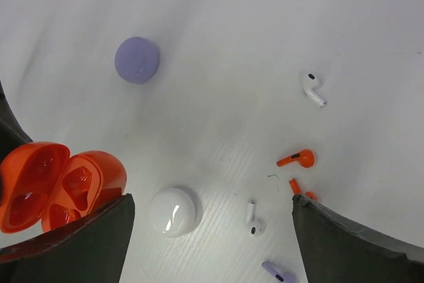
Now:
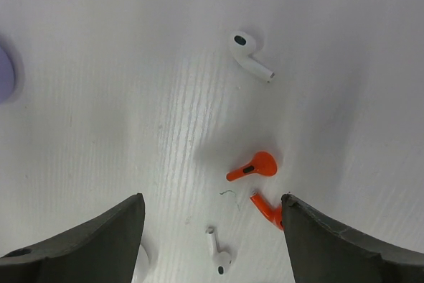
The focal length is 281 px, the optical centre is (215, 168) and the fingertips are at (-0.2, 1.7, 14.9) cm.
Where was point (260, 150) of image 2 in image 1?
[305, 148]
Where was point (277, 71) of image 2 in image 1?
[328, 102]
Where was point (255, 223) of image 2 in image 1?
[287, 203]
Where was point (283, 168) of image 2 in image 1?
[317, 165]
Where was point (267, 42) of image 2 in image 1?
[326, 84]
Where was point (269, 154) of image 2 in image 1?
[311, 152]
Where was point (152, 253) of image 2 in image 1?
[198, 215]
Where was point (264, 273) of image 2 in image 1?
[283, 248]
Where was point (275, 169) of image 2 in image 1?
[312, 163]
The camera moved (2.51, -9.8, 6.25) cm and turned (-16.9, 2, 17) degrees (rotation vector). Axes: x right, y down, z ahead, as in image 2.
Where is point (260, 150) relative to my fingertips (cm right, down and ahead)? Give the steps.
Match in image 1: (305, 148)
Lens distortion: small
Without the rotation = (305, 148) rotated by (16.9, -2, -17) degrees = (278, 35)
Disparity in y = 35 - 150 = -115 px
Pixels from centre = 35 - 168 = -133 px
Depth = (focal length * move down - pixels from centre * move ahead) / disparity = (281 * (-9.8) - (-133) * 6.25) / (-115) = (-2753.8 - (-831.25)) / (-115) = -1922.55 / (-115) = 16.7 cm
Right of the camera = (x - centre x) * depth / focal length = (260 - 215) * 16.7 / 281 = 2.7 cm
Down from the camera = (y - centre y) * depth / focal length = (150 - 168) * 16.7 / 281 = -1.1 cm
From the fingertips = (right, down, depth) - fingertips = (2.7, -1.1, 16.7) - (-0.2, 1.7, 14.9) = (2.9, -2.8, 1.8) cm
Would closing now pinch that exact spot? no
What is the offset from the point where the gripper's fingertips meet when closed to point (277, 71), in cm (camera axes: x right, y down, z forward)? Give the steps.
Match in image 1: (328, 102)
Lens distortion: small
Without the rotation = (328, 102) rotated by (16.9, -2, -17) degrees = (292, -27)
Disparity in y = -27 - 71 = -98 px
Pixels from centre = -27 - 168 = -195 px
Depth = (focal length * move down - pixels from centre * move ahead) / disparity = (281 * (-9.8) - (-195) * 6.25) / (-98) = (-2753.8 - (-1218.75)) / (-98) = -1535.05 / (-98) = 15.7 cm
Right of the camera = (x - centre x) * depth / focal length = (277 - 215) * 15.7 / 281 = 3.5 cm
Down from the camera = (y - centre y) * depth / focal length = (71 - 168) * 15.7 / 281 = -5.4 cm
From the fingertips = (right, down, depth) - fingertips = (3.5, -5.4, 15.7) - (-0.2, 1.7, 14.9) = (3.7, -7.1, 0.8) cm
Would closing now pinch that exact spot? no
